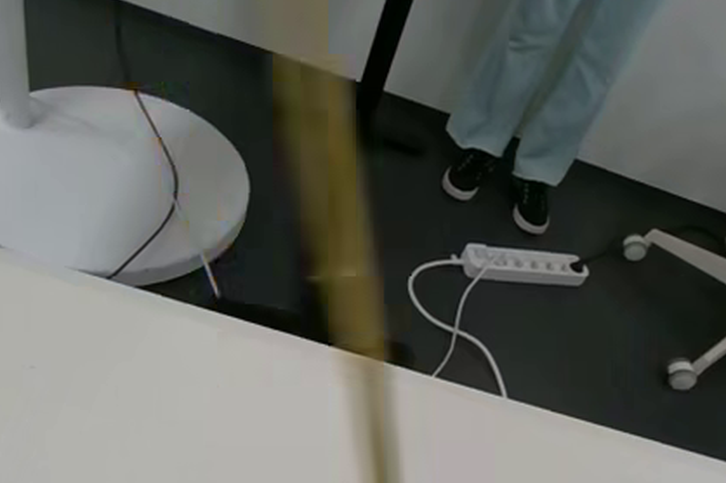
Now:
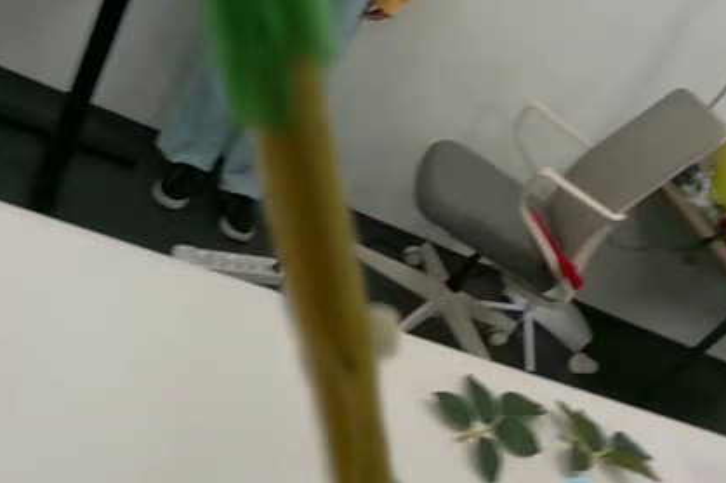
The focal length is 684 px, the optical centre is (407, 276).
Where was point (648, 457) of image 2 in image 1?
out of view
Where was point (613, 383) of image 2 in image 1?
out of view
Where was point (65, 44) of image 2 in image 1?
[356, 30]
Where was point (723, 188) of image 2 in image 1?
out of view
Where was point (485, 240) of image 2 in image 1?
out of view
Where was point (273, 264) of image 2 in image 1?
[573, 263]
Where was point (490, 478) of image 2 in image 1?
out of view
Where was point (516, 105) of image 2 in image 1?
out of view
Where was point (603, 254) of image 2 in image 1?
out of view
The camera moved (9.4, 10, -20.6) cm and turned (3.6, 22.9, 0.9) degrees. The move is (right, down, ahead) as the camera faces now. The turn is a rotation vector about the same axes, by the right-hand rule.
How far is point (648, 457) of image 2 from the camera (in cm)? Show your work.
Match in image 1: out of view, so can't triangulate
Depth ~ 73.8 cm
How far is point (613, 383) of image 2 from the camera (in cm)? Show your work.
Match in image 1: out of view, so can't triangulate
Depth ~ 258.6 cm
